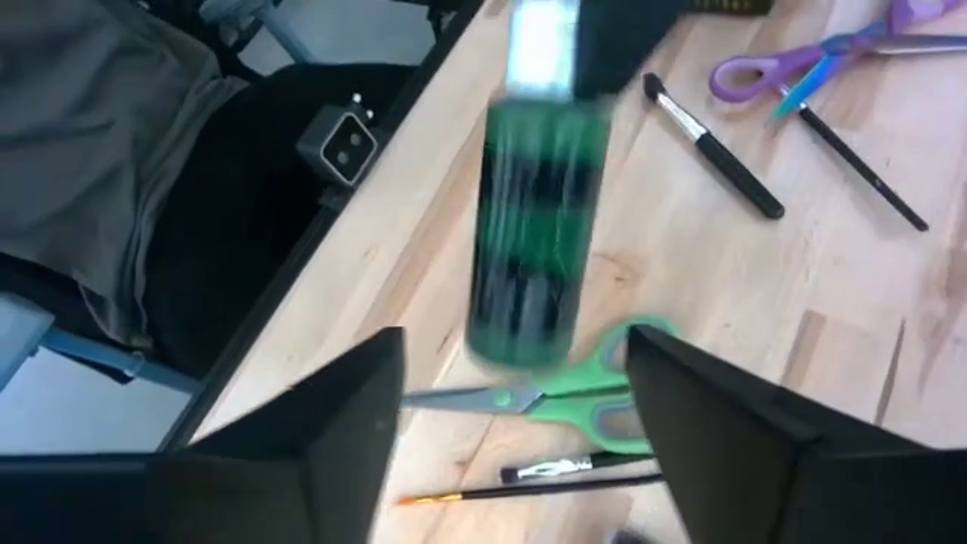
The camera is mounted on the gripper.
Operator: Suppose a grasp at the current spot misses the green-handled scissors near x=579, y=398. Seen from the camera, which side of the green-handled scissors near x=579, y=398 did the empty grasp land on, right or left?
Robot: Left.
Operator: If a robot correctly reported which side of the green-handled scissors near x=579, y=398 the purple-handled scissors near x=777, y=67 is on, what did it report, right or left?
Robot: Right.
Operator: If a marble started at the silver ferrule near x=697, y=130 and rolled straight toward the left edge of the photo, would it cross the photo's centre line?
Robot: Yes.
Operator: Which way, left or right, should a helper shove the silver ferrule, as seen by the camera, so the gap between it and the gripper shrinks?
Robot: Left.
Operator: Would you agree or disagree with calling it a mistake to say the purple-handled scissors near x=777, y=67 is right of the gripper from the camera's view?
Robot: Disagree.
